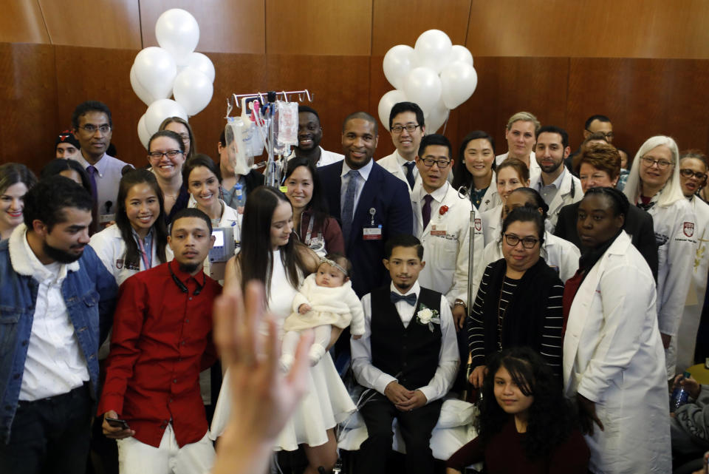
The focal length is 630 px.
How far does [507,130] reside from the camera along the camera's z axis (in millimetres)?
4633

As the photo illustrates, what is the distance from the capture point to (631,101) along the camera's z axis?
5.67m

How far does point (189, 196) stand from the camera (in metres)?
3.53

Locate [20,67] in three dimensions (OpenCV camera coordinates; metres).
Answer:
(-2.89, -1.46, 5.46)

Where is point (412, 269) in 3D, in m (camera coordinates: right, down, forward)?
(0.29, 0.16, 3.12)

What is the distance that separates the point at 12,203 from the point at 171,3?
396 cm

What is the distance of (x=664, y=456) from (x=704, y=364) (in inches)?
46.0

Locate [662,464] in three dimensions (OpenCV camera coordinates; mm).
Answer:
(1297, 959, 2670)

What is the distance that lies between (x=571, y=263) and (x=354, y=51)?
4164 millimetres

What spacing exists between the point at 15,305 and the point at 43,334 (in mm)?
155

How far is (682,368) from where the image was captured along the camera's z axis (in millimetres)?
4023

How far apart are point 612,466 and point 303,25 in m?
5.32

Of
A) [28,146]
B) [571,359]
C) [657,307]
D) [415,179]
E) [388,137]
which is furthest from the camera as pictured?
[388,137]

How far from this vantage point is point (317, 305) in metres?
2.84

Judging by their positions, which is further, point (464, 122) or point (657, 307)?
point (464, 122)

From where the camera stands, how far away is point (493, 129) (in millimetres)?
6445

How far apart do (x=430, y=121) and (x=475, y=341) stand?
2817 mm

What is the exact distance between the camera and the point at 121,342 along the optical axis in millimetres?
2666

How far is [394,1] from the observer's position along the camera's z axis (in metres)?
6.57

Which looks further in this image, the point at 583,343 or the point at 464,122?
the point at 464,122

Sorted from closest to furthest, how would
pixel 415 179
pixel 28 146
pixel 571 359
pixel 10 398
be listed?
pixel 10 398 < pixel 571 359 < pixel 415 179 < pixel 28 146

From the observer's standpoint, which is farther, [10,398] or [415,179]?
[415,179]

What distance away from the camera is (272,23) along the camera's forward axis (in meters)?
6.57
